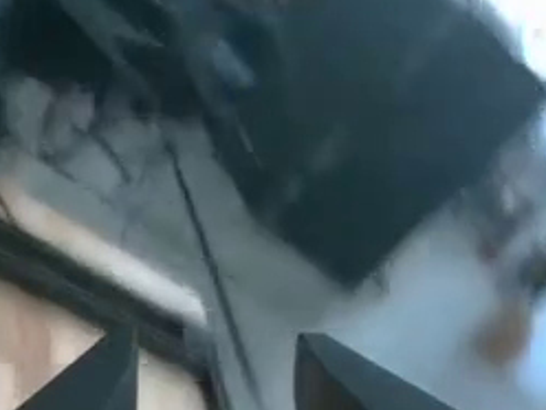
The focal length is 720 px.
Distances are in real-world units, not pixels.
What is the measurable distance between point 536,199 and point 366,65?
1717mm

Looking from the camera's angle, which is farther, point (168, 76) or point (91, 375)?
point (168, 76)

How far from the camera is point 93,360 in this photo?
0.090m

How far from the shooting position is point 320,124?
3927mm

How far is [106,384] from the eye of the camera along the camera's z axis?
0.271 ft

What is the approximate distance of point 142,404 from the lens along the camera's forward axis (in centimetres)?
65.3

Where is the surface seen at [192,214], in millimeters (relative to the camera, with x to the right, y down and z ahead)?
(-428, 52, 3701)

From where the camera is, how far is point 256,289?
3.598 meters

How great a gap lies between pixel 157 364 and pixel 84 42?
19.20 inches

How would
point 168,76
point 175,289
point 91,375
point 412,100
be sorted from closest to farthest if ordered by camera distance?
point 91,375 < point 168,76 < point 175,289 < point 412,100

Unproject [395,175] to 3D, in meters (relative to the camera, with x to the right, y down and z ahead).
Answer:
(0.630, -0.155, 4.032)

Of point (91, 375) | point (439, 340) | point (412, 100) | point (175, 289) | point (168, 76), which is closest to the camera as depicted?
point (91, 375)

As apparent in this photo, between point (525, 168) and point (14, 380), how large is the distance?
4676 millimetres

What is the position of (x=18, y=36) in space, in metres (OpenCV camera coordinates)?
(-0.113, -0.075, 0.307)

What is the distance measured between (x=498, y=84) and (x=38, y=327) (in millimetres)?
3667

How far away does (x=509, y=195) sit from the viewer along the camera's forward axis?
16.088ft

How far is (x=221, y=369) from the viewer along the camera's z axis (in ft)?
2.606

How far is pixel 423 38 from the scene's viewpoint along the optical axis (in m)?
3.853

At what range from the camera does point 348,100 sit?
390.2cm

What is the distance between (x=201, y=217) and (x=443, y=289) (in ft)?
7.797

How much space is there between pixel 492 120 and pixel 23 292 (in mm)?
3659

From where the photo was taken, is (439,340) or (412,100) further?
(439,340)
